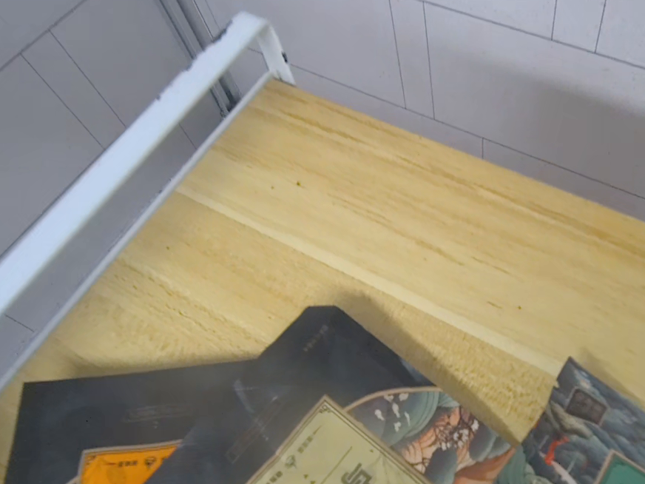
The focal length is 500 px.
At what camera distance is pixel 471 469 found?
4.55 inches

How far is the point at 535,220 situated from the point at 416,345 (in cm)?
5.6

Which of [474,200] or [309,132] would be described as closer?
[474,200]

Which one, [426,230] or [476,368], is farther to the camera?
[426,230]

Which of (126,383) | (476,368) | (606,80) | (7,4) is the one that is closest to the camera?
(476,368)

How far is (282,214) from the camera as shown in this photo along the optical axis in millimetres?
184

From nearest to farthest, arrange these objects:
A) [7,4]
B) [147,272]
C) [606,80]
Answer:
[147,272]
[606,80]
[7,4]

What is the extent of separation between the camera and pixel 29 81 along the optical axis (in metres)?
0.657

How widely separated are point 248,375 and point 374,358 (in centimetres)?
3.5

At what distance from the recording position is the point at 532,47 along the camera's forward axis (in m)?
0.417

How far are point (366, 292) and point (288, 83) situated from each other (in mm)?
100

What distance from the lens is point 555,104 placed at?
438 millimetres

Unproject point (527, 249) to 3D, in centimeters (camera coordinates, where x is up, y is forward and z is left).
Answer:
(-0.2, 14.9, -6.4)

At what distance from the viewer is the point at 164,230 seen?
194 mm

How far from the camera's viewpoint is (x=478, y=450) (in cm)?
11.8

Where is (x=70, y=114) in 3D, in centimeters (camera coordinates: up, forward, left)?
(12.9, 69.5, 27.6)

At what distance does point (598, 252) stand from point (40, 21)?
2.146ft

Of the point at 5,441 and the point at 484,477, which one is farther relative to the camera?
the point at 5,441

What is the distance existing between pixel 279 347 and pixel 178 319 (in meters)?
0.041

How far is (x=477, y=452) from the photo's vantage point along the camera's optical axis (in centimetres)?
11.7

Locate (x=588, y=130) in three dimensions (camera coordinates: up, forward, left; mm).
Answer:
(97, 432, -242)

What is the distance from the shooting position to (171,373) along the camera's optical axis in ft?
0.527

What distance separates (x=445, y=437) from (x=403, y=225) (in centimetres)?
6.9
